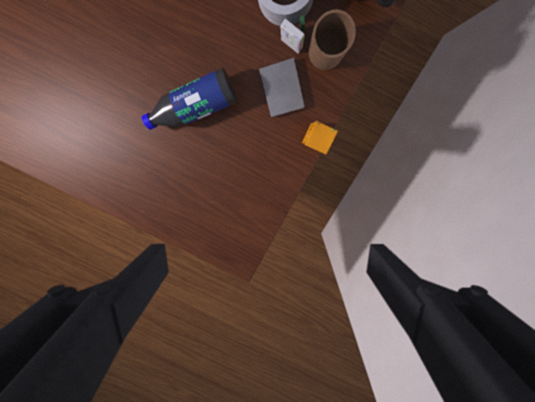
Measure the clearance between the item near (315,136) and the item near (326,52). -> About 100 mm
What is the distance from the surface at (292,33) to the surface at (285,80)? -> About 81 mm
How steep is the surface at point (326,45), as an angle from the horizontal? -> About 0°
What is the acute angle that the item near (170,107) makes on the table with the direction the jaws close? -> About 21°
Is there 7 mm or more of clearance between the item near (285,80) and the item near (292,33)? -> Yes
